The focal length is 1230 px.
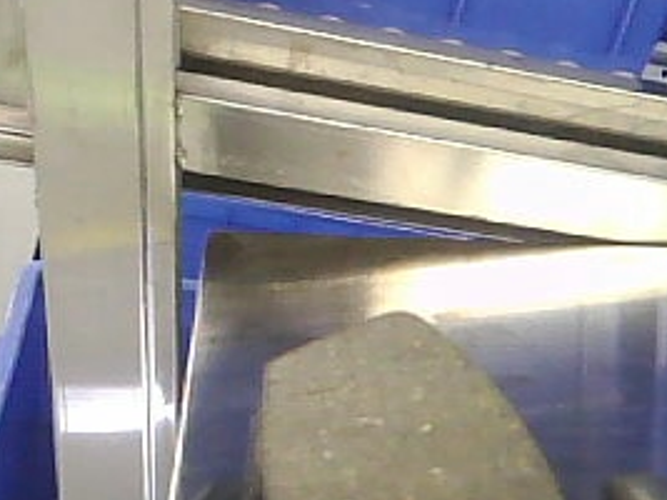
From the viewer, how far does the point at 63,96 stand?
0.571 metres

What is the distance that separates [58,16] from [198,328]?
0.491 feet

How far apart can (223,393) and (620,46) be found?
0.361 metres

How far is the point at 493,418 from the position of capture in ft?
0.400

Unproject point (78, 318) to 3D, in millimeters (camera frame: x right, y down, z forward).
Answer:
(-127, 35, 631)

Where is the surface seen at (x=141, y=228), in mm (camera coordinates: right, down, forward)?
(-93, -10, 608)

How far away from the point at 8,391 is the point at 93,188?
403 millimetres

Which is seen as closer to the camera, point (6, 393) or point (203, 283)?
point (203, 283)

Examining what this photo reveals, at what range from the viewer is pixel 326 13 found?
714 millimetres

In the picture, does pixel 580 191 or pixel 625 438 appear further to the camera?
pixel 580 191

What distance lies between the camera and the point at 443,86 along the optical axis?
25.19 inches

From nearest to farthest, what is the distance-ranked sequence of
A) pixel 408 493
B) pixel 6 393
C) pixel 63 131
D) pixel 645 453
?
pixel 408 493 < pixel 645 453 < pixel 63 131 < pixel 6 393

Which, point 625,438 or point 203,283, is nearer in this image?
point 625,438

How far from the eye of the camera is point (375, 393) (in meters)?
0.128

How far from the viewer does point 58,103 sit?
22.54 inches

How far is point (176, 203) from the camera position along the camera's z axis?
1.995 feet

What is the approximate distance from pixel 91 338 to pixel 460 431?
53.5 cm

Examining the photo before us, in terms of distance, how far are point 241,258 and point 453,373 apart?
0.473 meters

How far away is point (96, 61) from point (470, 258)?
0.659 ft

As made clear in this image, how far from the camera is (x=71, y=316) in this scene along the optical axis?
62.9 centimetres

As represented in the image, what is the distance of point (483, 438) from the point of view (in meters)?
0.119

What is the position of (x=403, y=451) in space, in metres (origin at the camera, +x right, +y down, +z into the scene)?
(0.007, 0.019, 0.118)

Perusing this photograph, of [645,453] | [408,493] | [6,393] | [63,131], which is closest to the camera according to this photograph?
[408,493]
